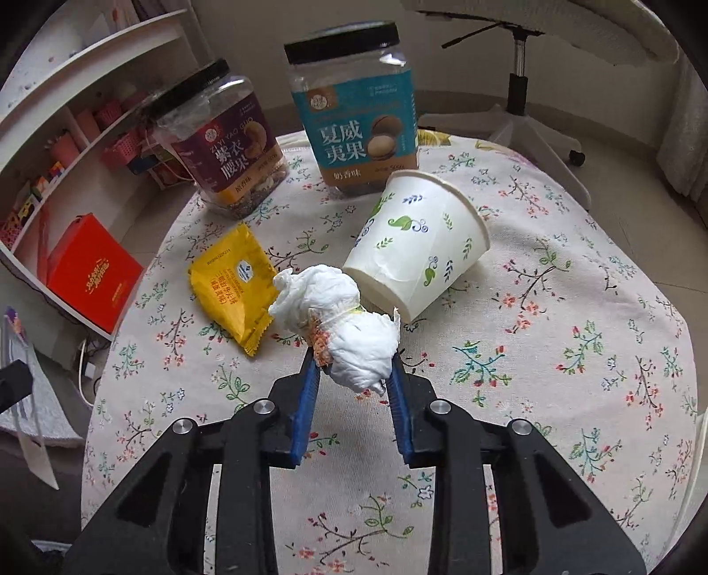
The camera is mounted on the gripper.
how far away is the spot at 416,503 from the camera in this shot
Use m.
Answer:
~0.119 metres
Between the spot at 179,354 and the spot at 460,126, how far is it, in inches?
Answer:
~33.0 inches
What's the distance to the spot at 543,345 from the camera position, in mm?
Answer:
~151 millimetres
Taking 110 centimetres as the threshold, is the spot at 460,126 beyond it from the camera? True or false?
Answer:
False
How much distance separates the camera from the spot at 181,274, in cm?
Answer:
~25.3 centimetres
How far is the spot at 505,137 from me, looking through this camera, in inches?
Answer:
~21.2 inches
